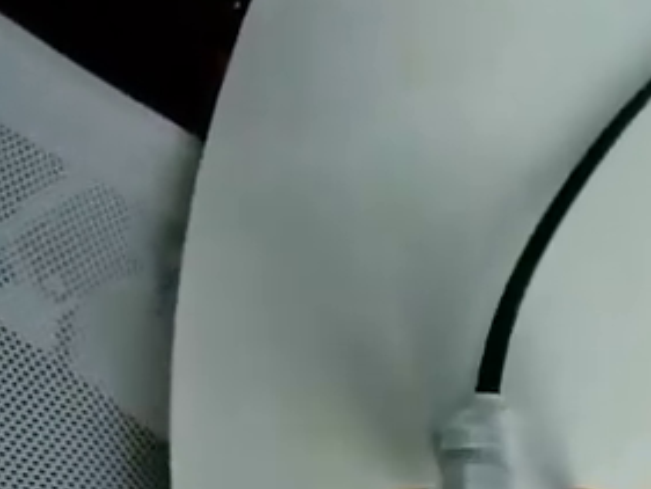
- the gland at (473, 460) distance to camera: 4.1 in
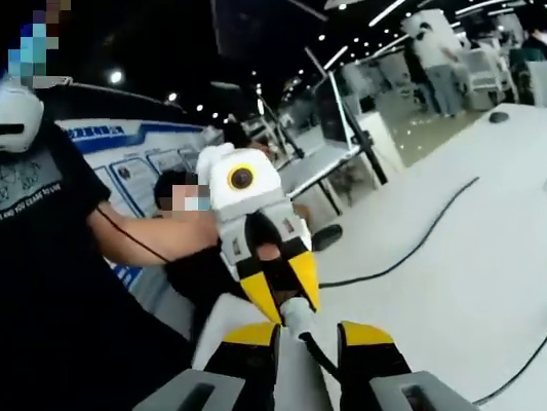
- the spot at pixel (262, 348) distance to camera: 3.0 in
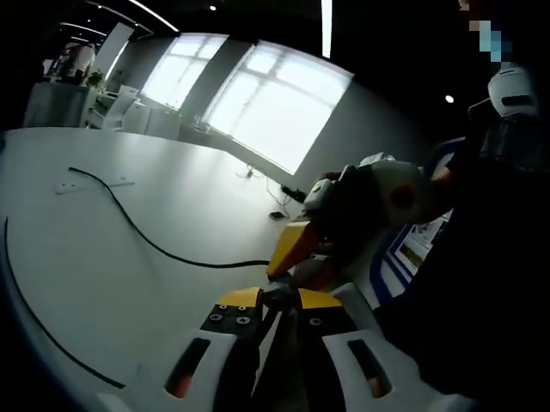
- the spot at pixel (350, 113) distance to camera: 81.4 in
